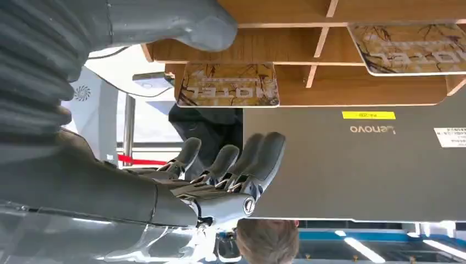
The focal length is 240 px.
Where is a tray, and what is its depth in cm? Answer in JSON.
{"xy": [269, 46], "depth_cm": 15.1}
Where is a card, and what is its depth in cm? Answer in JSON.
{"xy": [228, 85], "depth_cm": 13.6}
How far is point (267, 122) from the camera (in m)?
0.34
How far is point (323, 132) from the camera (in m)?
0.33
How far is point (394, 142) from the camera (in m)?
0.32
